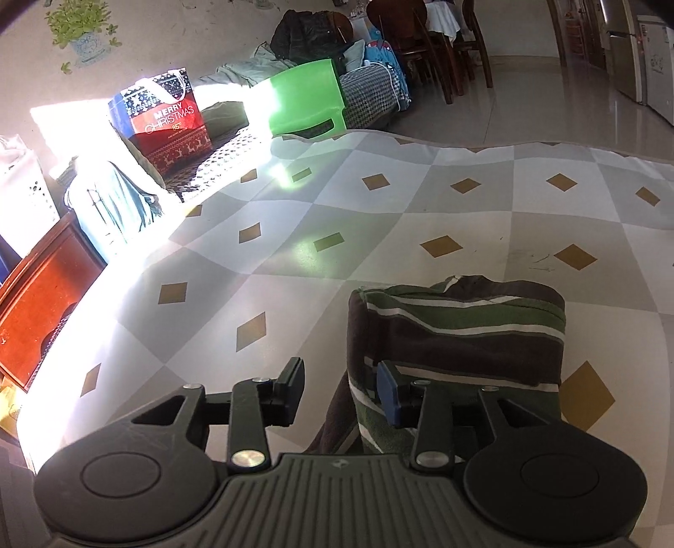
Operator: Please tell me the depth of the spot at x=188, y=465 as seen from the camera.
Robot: Depth: 5.1 cm.
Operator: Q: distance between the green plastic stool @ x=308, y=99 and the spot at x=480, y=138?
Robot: Best guess: 91.0 cm.
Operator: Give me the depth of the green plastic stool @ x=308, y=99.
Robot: Looks like 69.8 cm.
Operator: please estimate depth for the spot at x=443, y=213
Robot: The depth is 44.5 cm.
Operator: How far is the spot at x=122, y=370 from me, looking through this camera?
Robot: 32.8 cm.
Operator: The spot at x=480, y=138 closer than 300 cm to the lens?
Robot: Yes.
